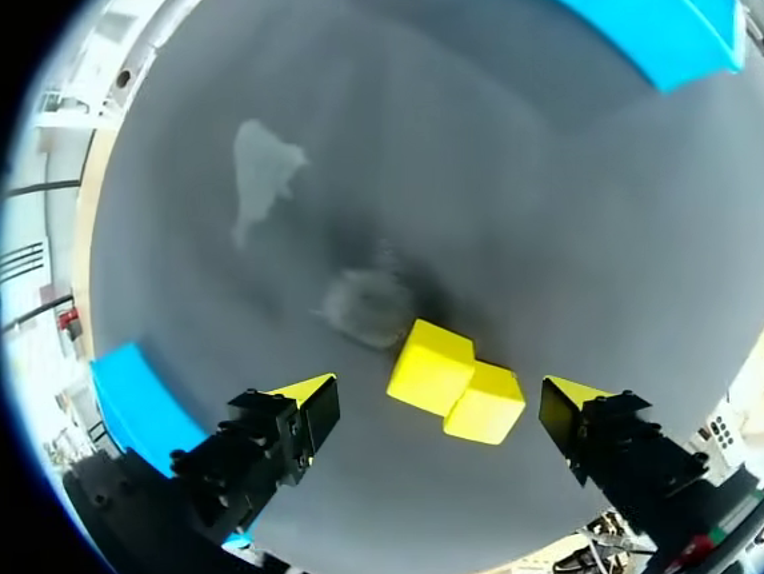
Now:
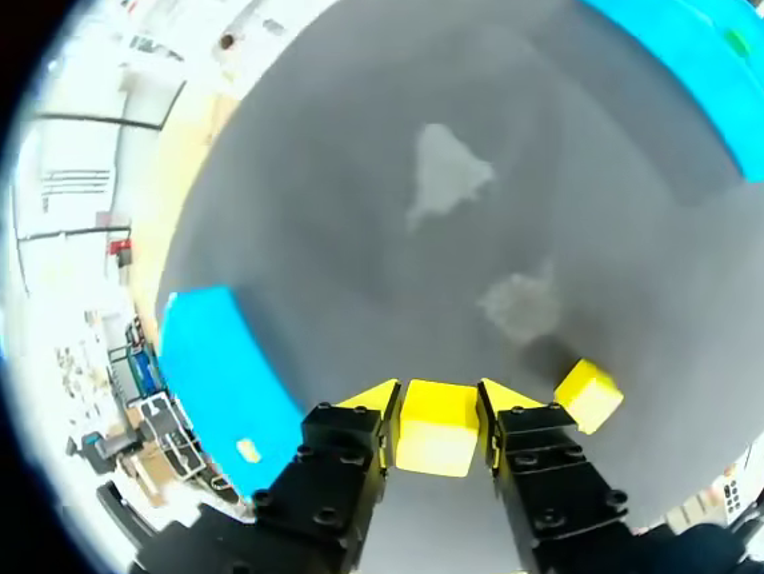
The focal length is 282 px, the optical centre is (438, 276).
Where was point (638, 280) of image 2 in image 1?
[515, 240]
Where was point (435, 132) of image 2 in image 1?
[249, 130]
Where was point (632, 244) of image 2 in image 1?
[496, 195]
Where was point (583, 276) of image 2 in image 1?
[434, 251]
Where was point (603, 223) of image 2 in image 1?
[448, 178]
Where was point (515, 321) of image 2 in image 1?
[365, 322]
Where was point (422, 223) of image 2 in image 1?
[247, 234]
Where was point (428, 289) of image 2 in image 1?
[270, 304]
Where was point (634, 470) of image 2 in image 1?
hidden
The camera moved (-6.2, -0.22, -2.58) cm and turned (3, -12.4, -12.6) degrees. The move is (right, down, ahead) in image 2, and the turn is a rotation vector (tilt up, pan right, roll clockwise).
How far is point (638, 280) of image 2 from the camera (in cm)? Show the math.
Same point in image 1: (515, 240)
Lens distortion: too large to triangulate
Estimated depth ~ 15.1 cm
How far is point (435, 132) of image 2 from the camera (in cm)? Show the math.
Same point in image 1: (249, 130)
Lens distortion: too large to triangulate
Estimated depth ~ 17.3 cm
